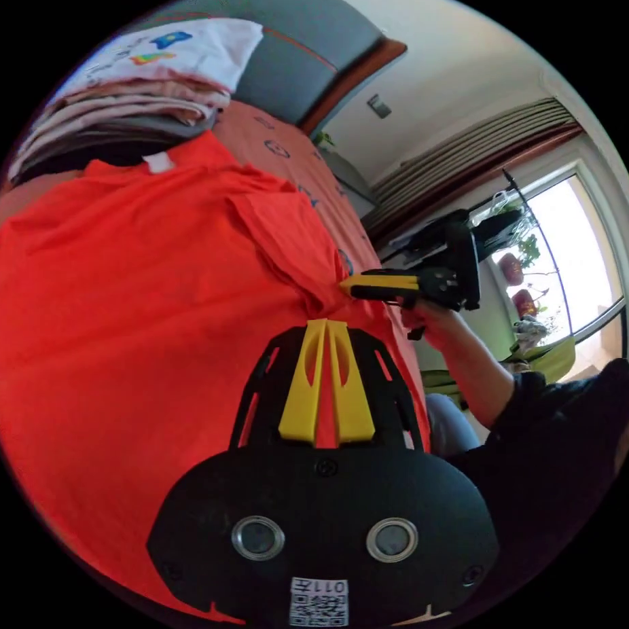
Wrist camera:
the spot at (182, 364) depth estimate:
0.11 m.
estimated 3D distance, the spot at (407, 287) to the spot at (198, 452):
0.23 m.
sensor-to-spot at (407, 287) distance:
0.19 m.
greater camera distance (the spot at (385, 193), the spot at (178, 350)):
The spot at (385, 193).
